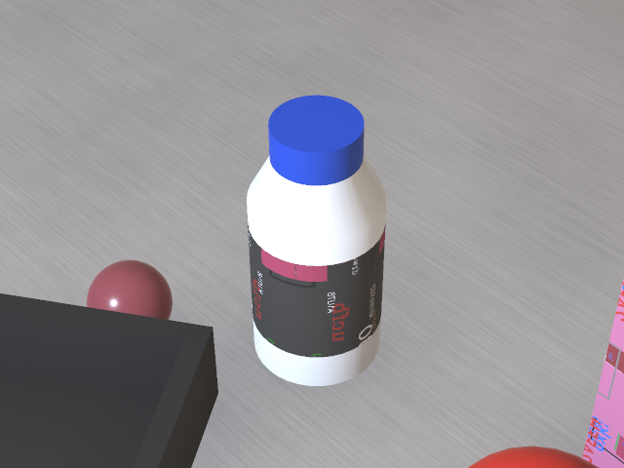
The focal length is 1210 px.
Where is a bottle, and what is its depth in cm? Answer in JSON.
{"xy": [316, 245], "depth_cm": 38.0}
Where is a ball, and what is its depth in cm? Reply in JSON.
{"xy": [131, 290], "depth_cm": 42.1}
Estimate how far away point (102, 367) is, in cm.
41.5
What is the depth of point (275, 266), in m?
0.392
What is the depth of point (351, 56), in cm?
58.1
